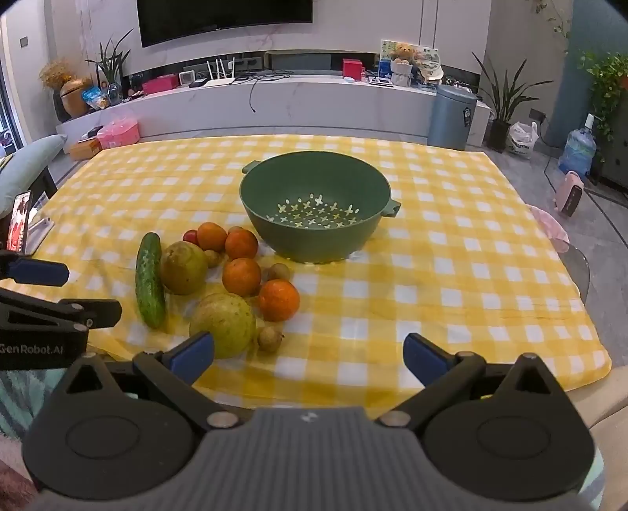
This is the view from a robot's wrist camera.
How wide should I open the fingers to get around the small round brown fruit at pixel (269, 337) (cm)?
Just about 2.5cm.
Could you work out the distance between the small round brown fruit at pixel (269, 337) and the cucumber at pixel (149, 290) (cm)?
About 16.0cm.
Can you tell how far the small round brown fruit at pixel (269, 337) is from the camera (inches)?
11.6in or so.
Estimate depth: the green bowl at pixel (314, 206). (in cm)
Roughly 47.7cm.
